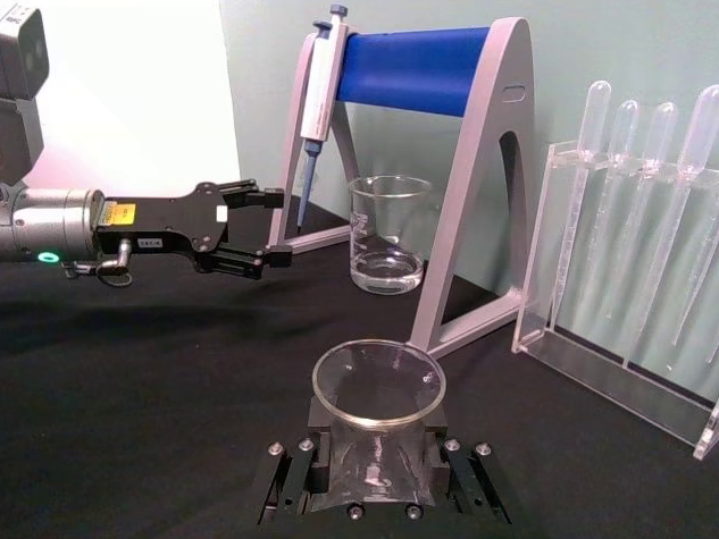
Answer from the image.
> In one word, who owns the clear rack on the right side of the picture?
Unknown
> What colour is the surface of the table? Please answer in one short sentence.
The surface of the table is black.
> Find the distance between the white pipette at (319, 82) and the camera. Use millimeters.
475 mm from the camera.
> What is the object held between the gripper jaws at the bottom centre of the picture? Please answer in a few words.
A clear glass beaker
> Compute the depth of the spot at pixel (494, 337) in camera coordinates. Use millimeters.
The depth is 432 mm.
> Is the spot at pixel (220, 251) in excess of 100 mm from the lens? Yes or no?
Yes
